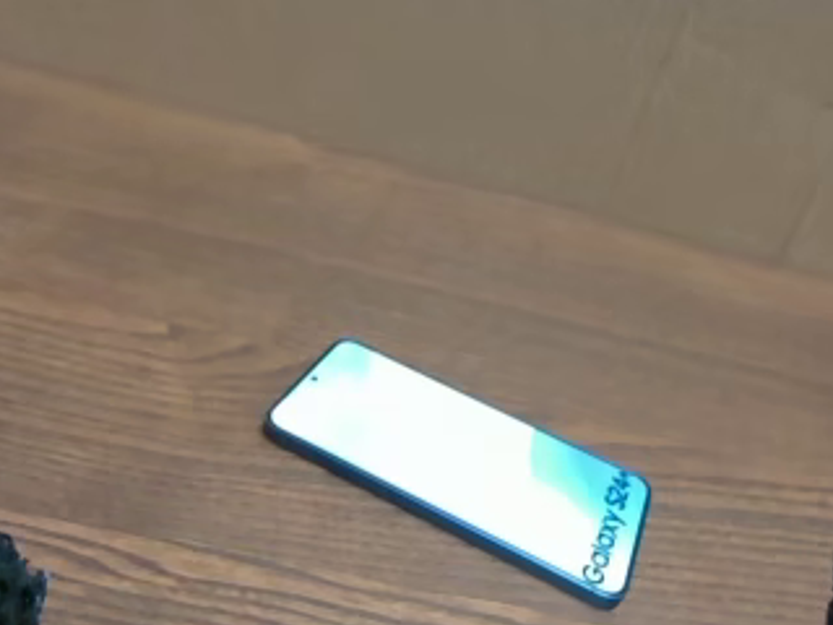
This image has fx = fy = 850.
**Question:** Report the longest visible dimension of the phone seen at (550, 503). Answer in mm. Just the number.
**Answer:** 157

